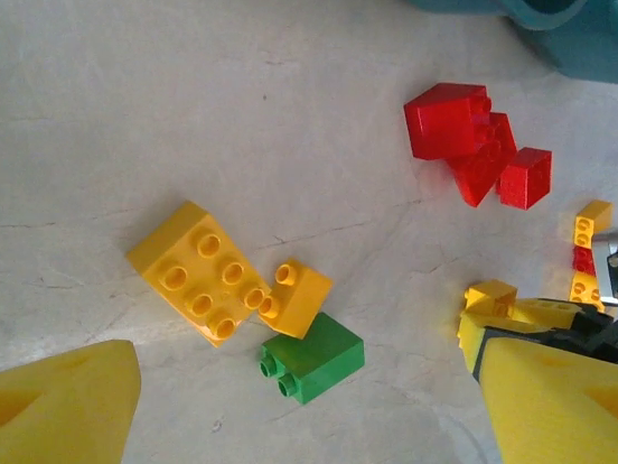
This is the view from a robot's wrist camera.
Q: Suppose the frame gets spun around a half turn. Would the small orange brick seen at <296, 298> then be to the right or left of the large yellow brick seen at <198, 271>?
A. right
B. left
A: B
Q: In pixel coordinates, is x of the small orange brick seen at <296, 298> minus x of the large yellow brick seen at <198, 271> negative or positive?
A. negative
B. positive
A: B
